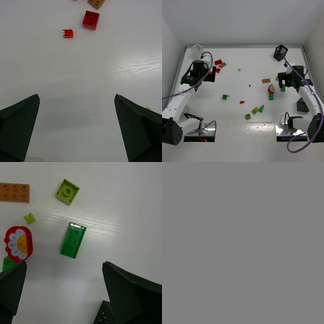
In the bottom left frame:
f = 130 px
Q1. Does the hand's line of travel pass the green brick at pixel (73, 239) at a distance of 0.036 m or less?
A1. nope

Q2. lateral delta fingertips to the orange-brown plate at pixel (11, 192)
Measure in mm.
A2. 94 mm to the left, approximately.

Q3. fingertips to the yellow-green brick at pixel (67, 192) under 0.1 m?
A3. nope

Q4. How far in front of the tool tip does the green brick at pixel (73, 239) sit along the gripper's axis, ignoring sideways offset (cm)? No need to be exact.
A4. That'd be 9 cm.

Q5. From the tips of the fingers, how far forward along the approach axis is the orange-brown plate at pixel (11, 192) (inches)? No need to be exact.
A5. The orange-brown plate at pixel (11, 192) is 6 in ahead.

